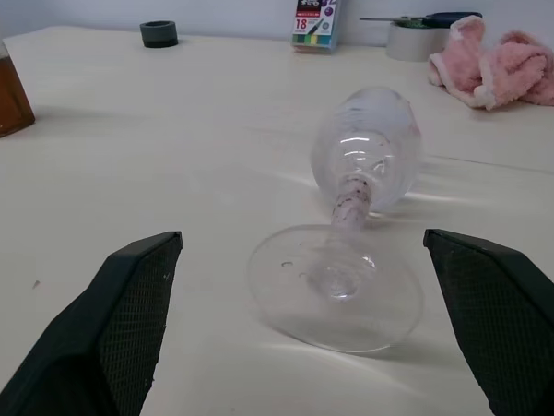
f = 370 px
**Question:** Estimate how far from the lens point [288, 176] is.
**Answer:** roughly 293 mm

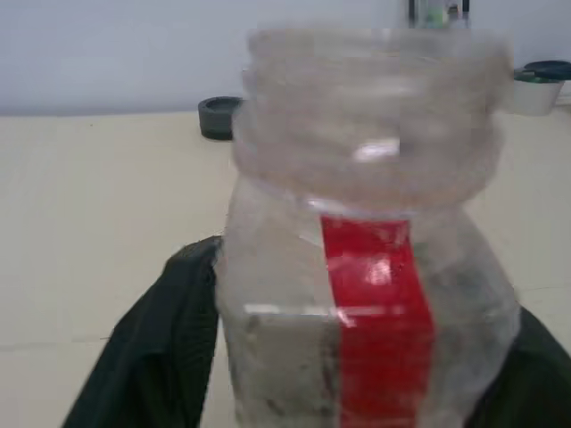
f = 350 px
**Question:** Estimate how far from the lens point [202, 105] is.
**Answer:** roughly 422 mm

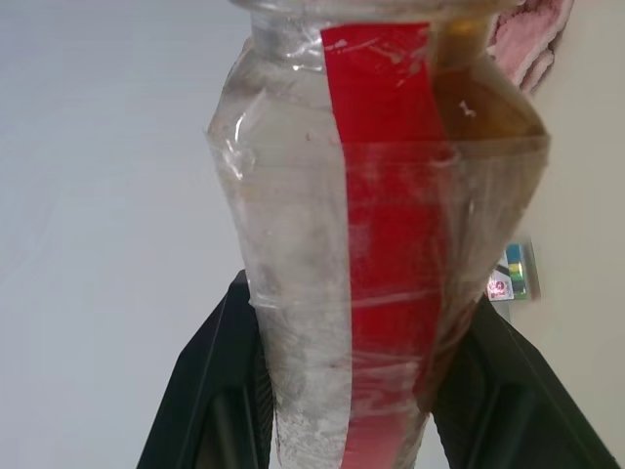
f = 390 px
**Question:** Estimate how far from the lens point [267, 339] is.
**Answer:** roughly 68 mm

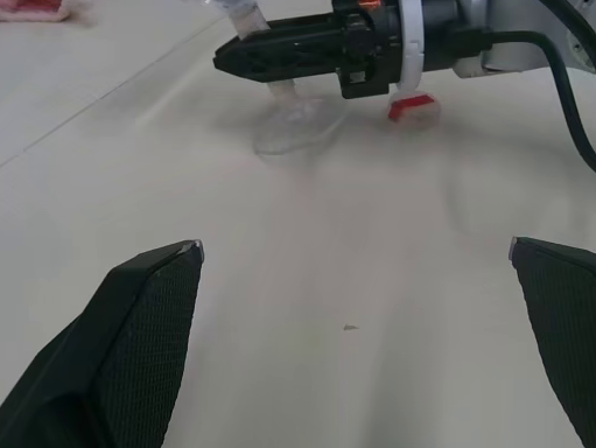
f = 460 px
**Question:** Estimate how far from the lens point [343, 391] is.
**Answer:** roughly 185 mm

